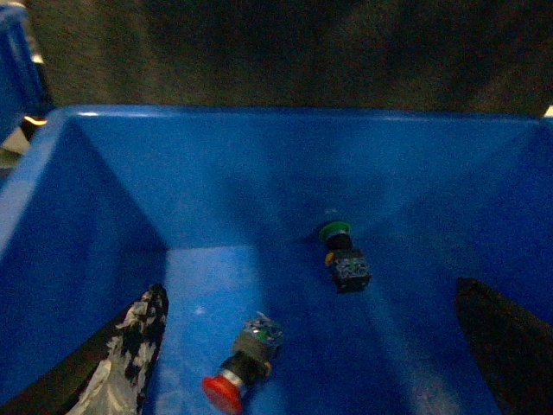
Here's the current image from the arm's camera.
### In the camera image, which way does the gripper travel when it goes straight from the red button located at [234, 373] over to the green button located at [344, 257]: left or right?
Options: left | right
right

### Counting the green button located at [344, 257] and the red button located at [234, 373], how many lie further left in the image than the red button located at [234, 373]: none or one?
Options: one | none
none

